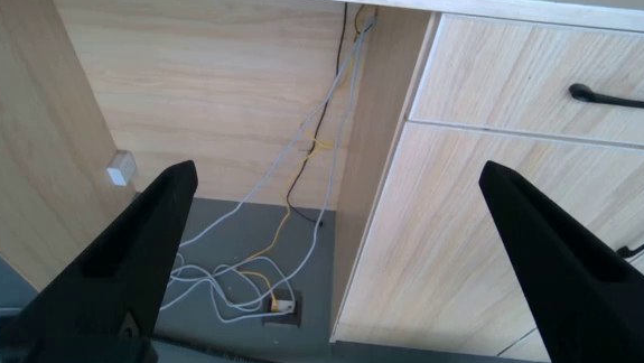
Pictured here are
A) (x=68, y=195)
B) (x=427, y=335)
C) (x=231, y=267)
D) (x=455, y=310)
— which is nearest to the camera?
(x=455, y=310)

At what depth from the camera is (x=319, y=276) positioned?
3.911 feet

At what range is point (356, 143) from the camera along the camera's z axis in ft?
2.902

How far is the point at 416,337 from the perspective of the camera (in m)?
0.925

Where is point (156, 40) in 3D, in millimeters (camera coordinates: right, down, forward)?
(-412, -350, 933)

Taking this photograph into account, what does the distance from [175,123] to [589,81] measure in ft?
3.389

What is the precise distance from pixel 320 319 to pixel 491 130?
855 mm

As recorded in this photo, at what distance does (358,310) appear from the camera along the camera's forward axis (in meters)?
0.829

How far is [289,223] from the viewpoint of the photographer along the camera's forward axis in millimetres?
1310

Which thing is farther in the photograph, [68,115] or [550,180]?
[68,115]

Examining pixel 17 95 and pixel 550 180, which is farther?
pixel 17 95

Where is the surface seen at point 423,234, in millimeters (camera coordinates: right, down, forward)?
(158, 83, 581)

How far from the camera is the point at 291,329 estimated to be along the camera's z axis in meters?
1.086

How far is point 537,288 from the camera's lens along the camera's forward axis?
0.348ft

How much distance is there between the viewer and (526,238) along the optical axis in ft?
0.361

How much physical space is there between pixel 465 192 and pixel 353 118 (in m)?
0.584

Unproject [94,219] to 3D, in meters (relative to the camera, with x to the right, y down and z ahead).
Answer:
(-0.686, 0.114, 1.121)

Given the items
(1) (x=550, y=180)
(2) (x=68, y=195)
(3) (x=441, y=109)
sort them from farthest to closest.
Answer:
(2) (x=68, y=195)
(1) (x=550, y=180)
(3) (x=441, y=109)

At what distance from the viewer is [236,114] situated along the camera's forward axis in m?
1.078

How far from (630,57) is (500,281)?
1.449 feet

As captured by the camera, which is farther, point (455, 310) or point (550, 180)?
point (455, 310)

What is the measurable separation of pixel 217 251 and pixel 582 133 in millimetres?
1070

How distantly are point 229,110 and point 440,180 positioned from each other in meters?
0.747
